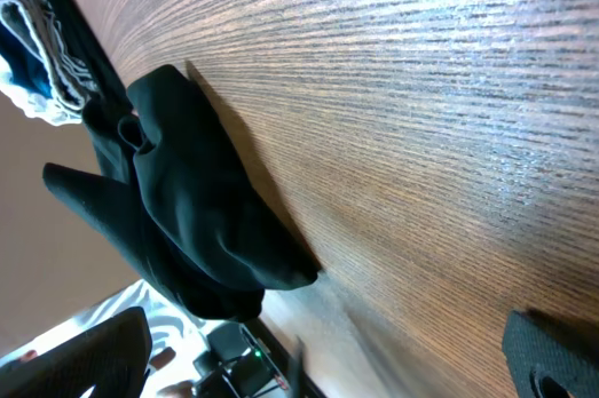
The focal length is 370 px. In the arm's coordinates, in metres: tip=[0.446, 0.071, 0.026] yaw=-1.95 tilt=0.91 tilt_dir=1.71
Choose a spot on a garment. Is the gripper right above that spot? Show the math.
Garment: pixel (172, 203)
Going straight down, the gripper lands at: (430, 244)
Error right in the picture ~ -0.129 m
Error up in the picture ~ -0.060 m, after correcting for the viewing angle (in raw pixels, the point is above the landing spot)
Picture right, in the arm's axes = (cos(yaw), sin(yaw)) = (cos(-1.95), sin(-1.95)) = (-0.370, -0.929)
Picture up, in the arm's axes = (-sin(yaw), cos(yaw)) = (0.929, -0.370)
Move = error right * picture right + error up * picture up = -0.129 * (-0.370, -0.929) + (-0.060) * (0.929, -0.370) = (-0.008, 0.142) m
Goal = tip + move = (0.446, 0.071) + (-0.008, 0.142) = (0.438, 0.213) m
Length of the move = sqrt((-0.008)**2 + 0.142**2) = 0.142 m
Lined up (within 0.02 m)? 0.142 >= 0.02, so no
